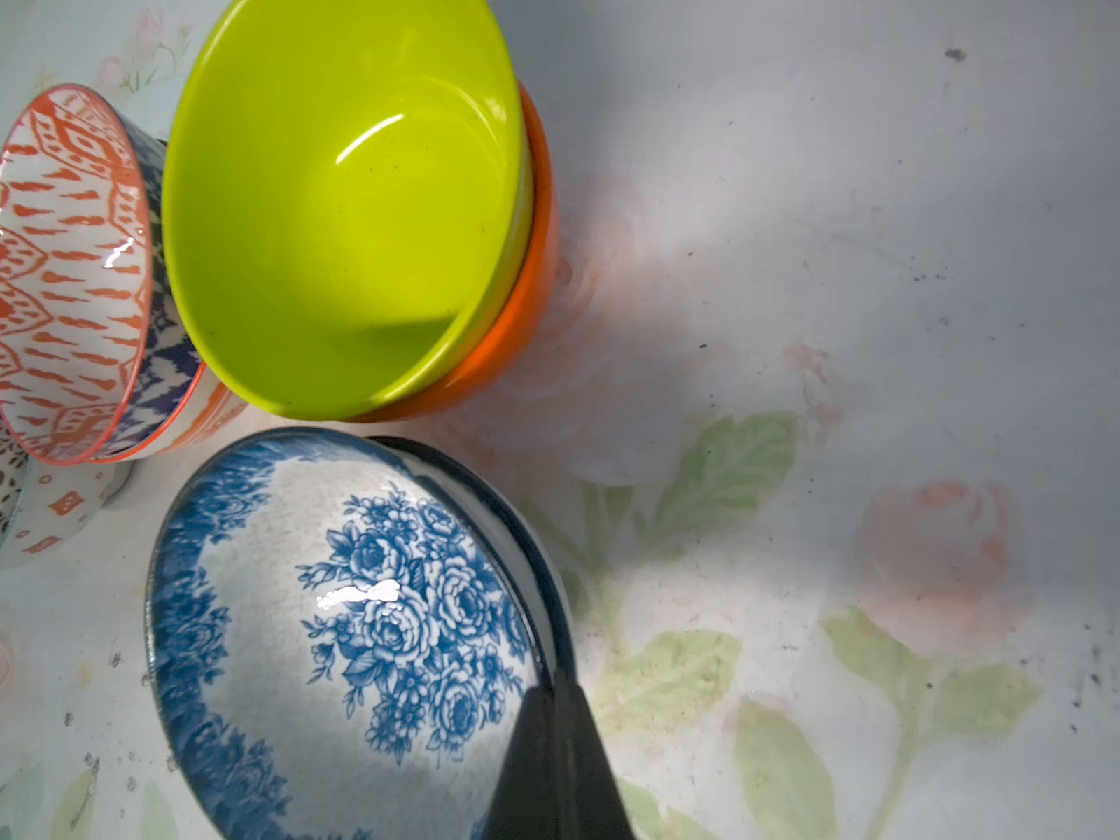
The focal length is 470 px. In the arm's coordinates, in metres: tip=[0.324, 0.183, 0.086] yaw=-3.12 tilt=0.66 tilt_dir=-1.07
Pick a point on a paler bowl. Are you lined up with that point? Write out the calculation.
Paler bowl: at (61, 509)
Going straight down, the gripper lands at: (616, 613)
Error right in the image: about -0.235 m
Error up in the image: about 0.031 m
Image right, in the arm's axes = (cos(yaw), sin(yaw)) = (cos(-3.12), sin(-3.12)) = (-1.000, -0.022)
Image up, in the arm's axes = (-sin(yaw), cos(yaw)) = (0.022, -1.000)
Move = error right * image right + error up * image up = -0.235 * (-1.000, -0.022) + 0.031 * (0.022, -1.000) = (0.236, -0.026) m
Target = tip + move = (0.324, 0.183) + (0.236, -0.026) = (0.560, 0.157) m
Length of the move = sqrt(0.236^2 + (-0.026)^2) = 0.237 m
Lined up (within 0.02 m)? 0.237 >= 0.02, so no
